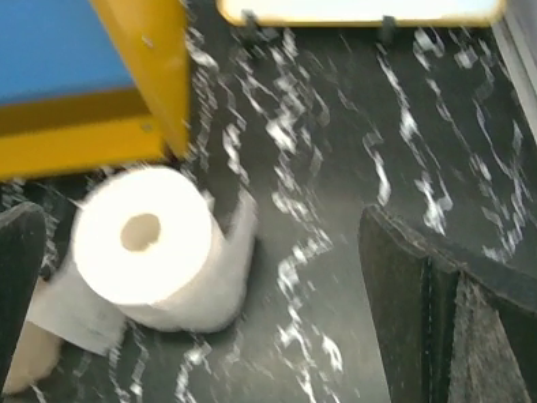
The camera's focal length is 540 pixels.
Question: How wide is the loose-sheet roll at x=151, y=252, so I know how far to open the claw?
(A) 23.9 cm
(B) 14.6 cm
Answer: (B)

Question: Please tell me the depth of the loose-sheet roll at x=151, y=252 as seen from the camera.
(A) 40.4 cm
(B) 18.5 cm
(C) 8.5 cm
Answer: (A)

